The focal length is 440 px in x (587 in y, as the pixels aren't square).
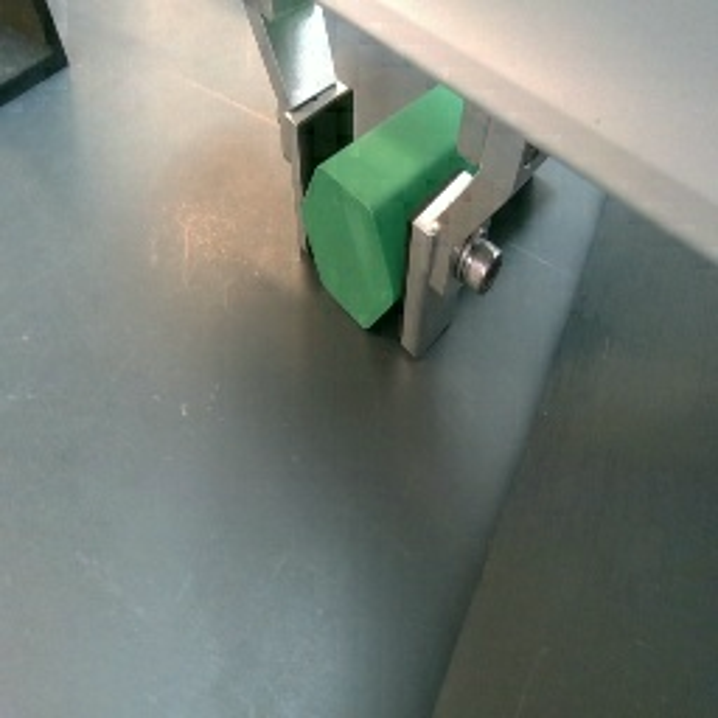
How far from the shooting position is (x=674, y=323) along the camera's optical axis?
4.09 inches

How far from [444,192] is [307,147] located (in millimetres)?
48

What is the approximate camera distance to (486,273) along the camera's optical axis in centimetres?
11.3

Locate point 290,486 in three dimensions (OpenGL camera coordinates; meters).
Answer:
(-0.016, -0.026, -0.117)

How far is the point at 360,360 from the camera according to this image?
0.448 feet

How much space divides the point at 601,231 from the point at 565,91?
0.107 m

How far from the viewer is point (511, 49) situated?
68mm

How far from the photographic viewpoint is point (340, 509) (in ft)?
0.374

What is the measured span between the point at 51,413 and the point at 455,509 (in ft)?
0.382

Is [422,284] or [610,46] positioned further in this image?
[422,284]

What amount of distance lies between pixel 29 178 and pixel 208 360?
111mm

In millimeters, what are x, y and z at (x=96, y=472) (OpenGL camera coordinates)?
(-69, -23, -118)

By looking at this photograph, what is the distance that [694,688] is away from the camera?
61 millimetres

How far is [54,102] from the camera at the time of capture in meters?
0.203

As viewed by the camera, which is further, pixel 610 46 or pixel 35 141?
pixel 35 141

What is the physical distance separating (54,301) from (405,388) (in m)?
0.119

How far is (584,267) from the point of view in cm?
15.7

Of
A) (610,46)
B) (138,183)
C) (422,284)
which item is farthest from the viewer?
(138,183)

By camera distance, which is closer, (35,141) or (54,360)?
(54,360)

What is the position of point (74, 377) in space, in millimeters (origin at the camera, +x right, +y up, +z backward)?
(-84, -4, -132)

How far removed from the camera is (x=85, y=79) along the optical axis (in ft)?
0.700

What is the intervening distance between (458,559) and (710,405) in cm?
5.8

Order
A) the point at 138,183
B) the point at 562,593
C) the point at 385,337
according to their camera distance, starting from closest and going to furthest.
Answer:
1. the point at 562,593
2. the point at 385,337
3. the point at 138,183
